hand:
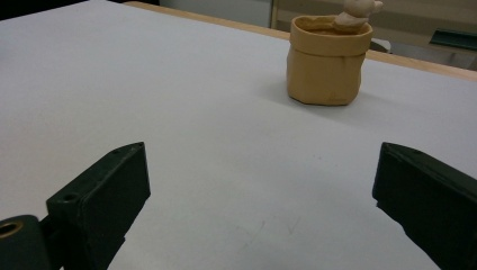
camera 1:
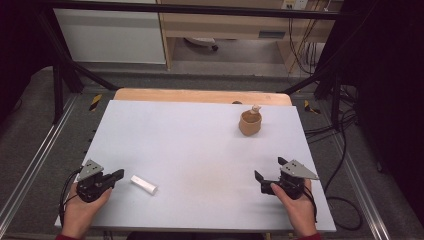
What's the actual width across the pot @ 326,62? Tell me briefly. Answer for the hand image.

The pot @ 326,62: about 7.0 cm.

